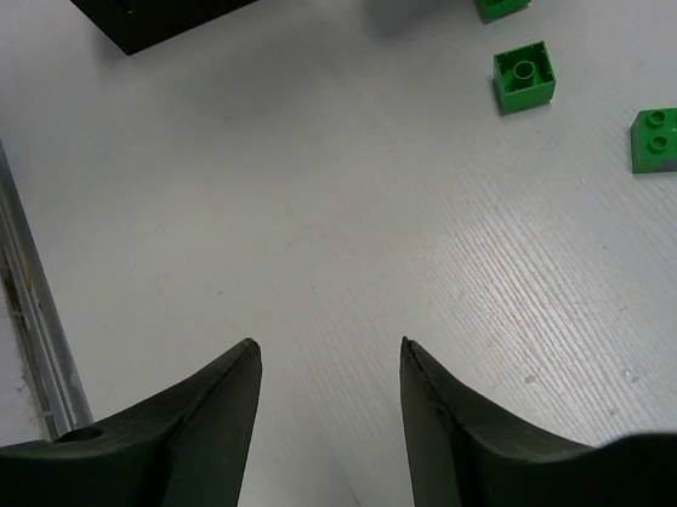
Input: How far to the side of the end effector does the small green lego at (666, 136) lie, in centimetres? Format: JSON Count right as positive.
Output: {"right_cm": 18.6}
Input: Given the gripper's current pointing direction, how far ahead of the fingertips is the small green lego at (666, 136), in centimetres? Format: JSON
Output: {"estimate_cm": 16.0}
